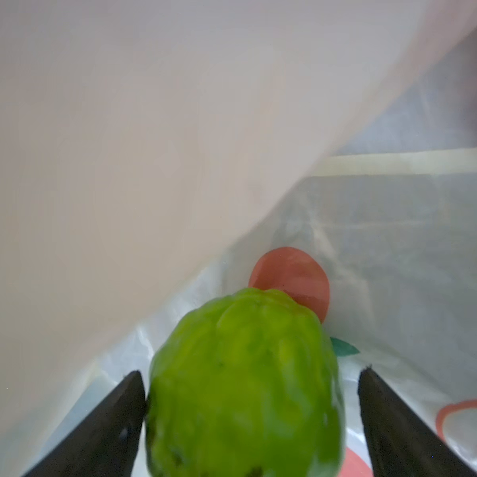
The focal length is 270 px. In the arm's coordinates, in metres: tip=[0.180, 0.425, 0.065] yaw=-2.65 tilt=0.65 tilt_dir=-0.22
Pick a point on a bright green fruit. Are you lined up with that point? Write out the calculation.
Bright green fruit: at (246, 408)
Spot straight below the gripper: (249, 384)
Error right in the image: about 0.010 m
Error up in the image: about 0.007 m (measured in the arm's xy plane; from this camera angle, the point appears below the landing spot)
Image right, in the arm's axes = (cos(yaw), sin(yaw)) = (cos(-2.65), sin(-2.65)) = (-0.882, -0.472)
Image up, in the arm's axes = (-sin(yaw), cos(yaw)) = (0.472, -0.882)
Move = error right * image right + error up * image up = 0.010 * (-0.882, -0.472) + 0.007 * (0.472, -0.882) = (-0.006, -0.011) m
New position = tip + move = (0.180, 0.425) + (-0.006, -0.011) = (0.174, 0.414) m
Length of the move = sqrt((-0.006)^2 + (-0.011)^2) = 0.013 m
Lined up (within 0.02 m)? 0.013 < 0.02, so yes
